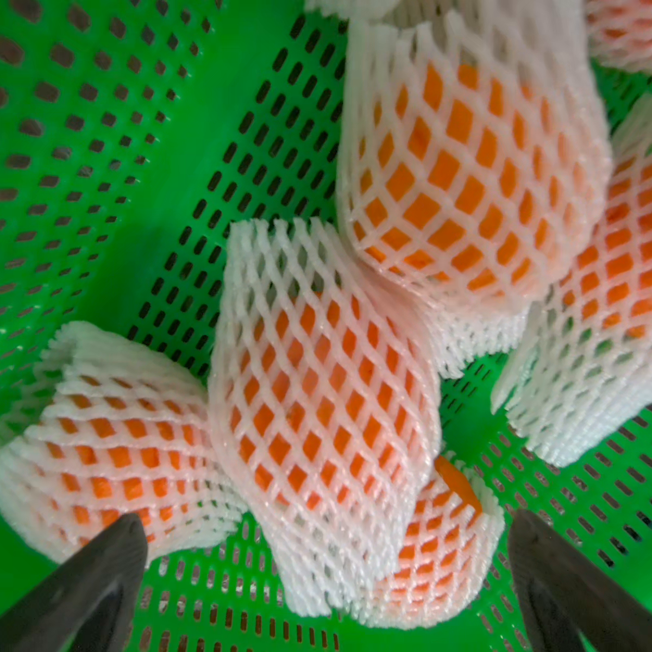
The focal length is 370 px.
how much do we shift the wrist sideways to center the fingers on the orange located at (472, 270)
Use m. Roughly is fine.
Answer:
0.04m to the right
How far must the fingertips go to be at the green basket located at (41, 148)? Use m. Roughly is fine.
Answer:
0.11m
Measured only along the gripper's pointing direction, how far away from the fingertips is the orange located at (472, 270)? Use m. Roughly is fine.
Answer:
0.03m
Find how much the orange located at (472, 270) is above or below the end effector axis, per the wrist camera. Use m. Roughly is fine.
Answer:
0.06m up
